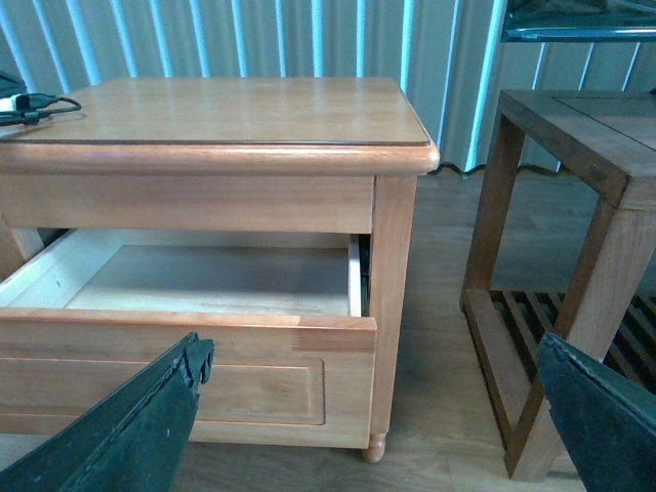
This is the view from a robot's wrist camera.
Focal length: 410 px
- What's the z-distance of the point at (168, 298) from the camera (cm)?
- Approximately 48.7 centimeters
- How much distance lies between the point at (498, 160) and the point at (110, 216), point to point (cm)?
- Approximately 62.6 centimeters
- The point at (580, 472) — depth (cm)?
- Approximately 8.5 centimeters
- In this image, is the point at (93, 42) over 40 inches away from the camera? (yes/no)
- Yes
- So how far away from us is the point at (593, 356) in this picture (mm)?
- Approximately 452 millimeters
